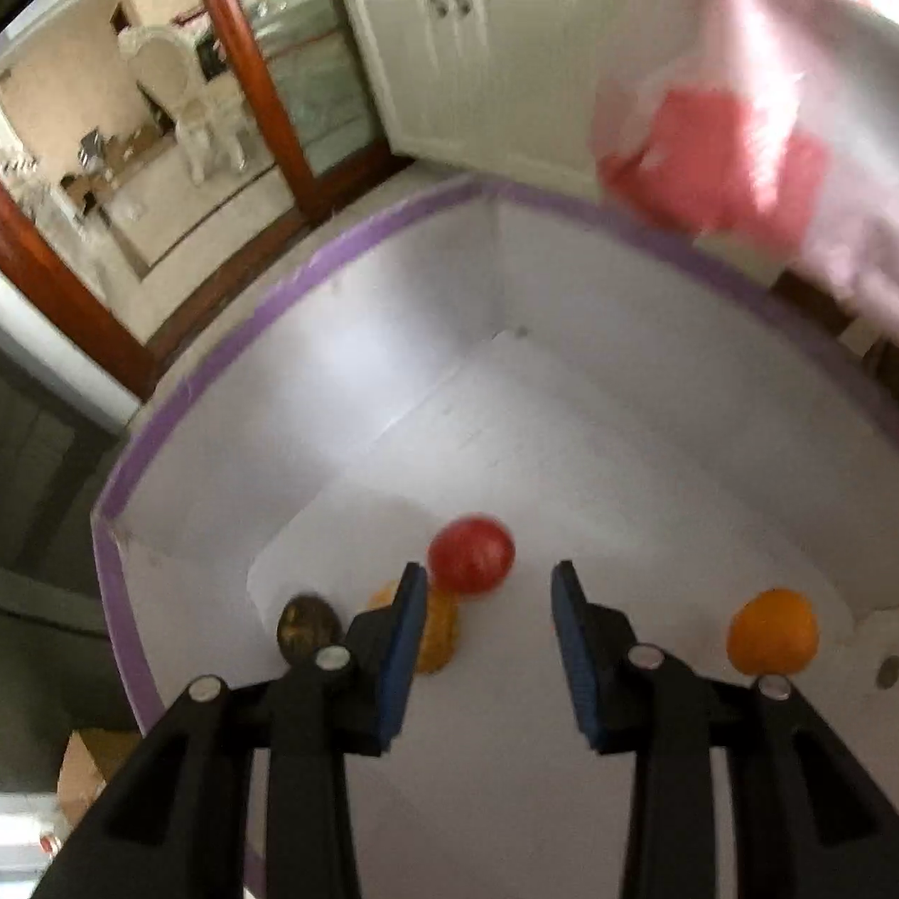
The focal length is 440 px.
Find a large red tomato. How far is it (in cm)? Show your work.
Position in the image: (471, 556)
Edges: (428, 554), (514, 554)
Apparent size = 514 - 428 = 86 px
True size ~ 3.7 cm
Depth = focal length * true size / apparent size = 440 * 3.7 / 86 = 18.9 cm
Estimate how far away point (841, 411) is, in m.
0.112
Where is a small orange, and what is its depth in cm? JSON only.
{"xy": [775, 637], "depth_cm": 13.7}
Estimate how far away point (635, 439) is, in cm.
22.4
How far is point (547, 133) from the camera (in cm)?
72.7
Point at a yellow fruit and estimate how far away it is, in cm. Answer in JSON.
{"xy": [440, 633], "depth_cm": 17.5}
